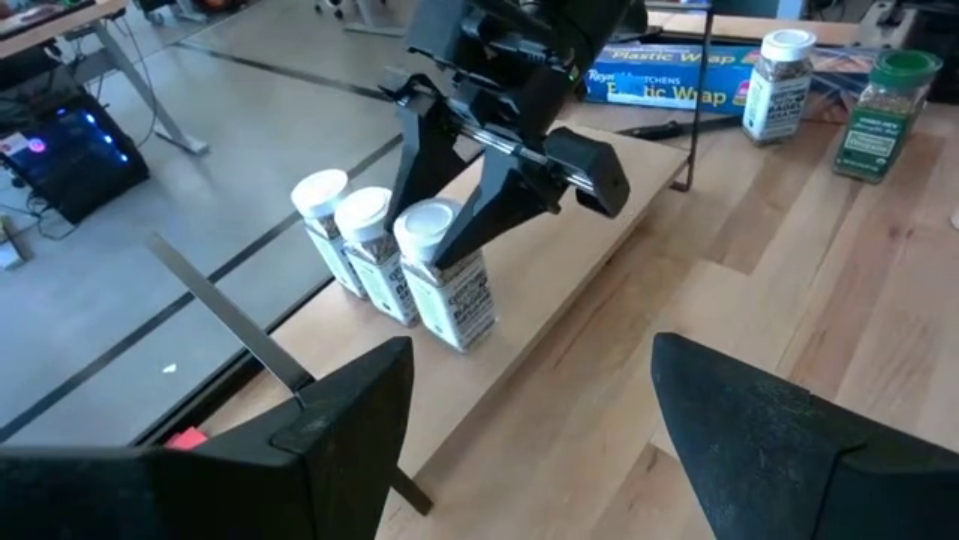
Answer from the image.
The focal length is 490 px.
[request] Pulling a string tight with the lid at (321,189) as the anchor and the green-lidded jar at (890,104) as the far end, which way does it stretch in the image, right or left?
[reply] right
[request] If pixel rows were numbered from the bottom of the photo upward, which of the lid or the green-lidded jar at (890,104) would sit on a higher-numbered row?
[reply] the green-lidded jar
[request] In image terms, which way, left or right, should the gripper shift to go from the lid over to the green-lidded jar at (890,104)?
[reply] right
[request] Taking the top-left corner as the origin, which would have the minimum y pixel coordinate, the green-lidded jar at (890,104) or the lid?
[reply] the green-lidded jar
